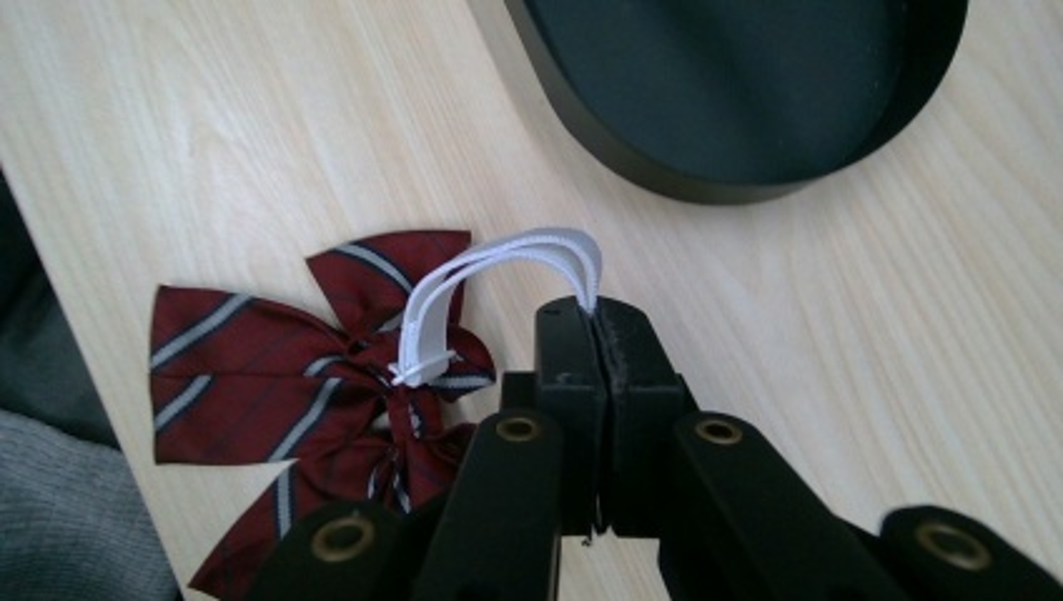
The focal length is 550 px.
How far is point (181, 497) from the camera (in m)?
0.194
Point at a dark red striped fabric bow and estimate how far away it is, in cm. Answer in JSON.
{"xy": [274, 391], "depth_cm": 19.3}
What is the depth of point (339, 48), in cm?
20.9
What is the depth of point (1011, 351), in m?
0.215
